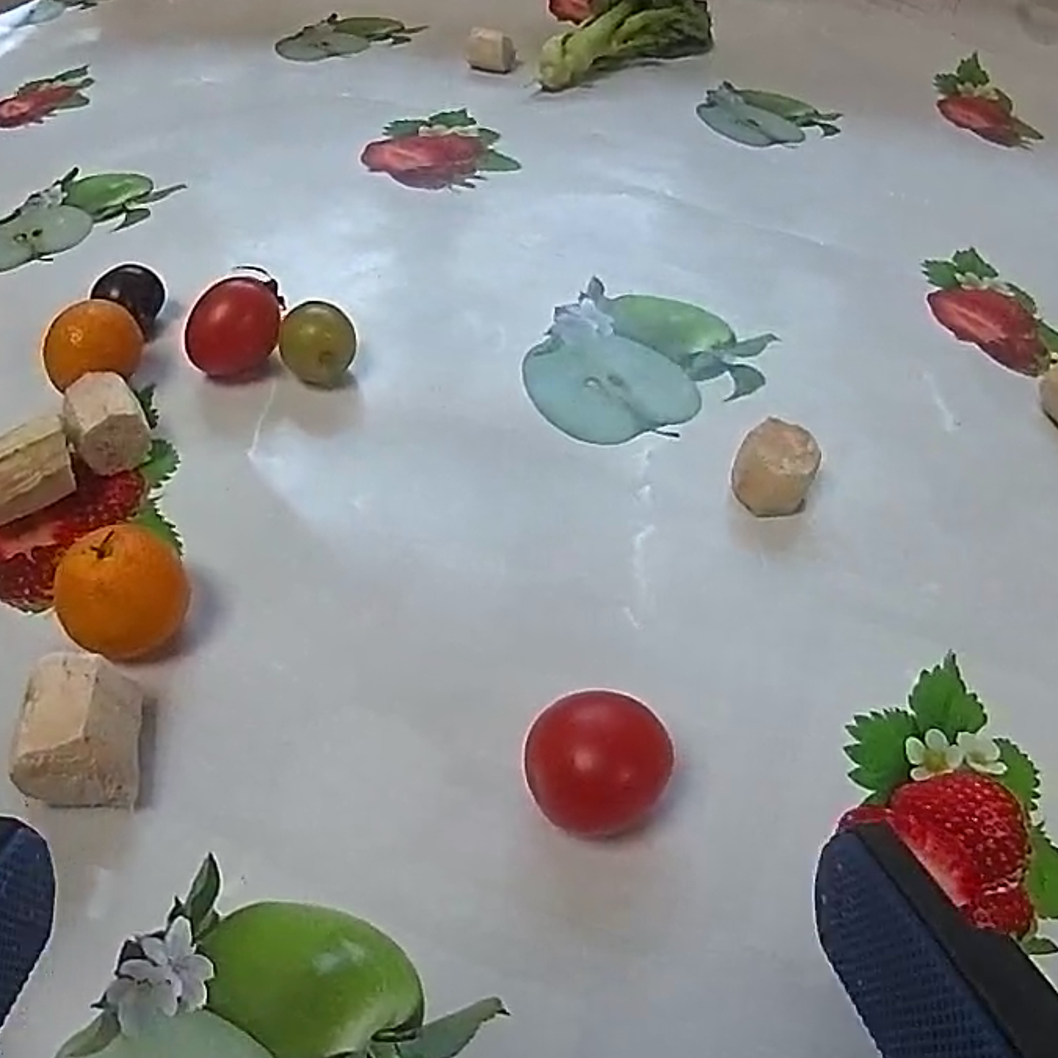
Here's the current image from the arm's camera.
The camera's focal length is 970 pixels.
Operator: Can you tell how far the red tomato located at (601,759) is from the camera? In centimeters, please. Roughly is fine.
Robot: 20 centimeters
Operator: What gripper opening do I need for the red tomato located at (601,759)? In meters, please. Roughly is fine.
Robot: 0.03 meters
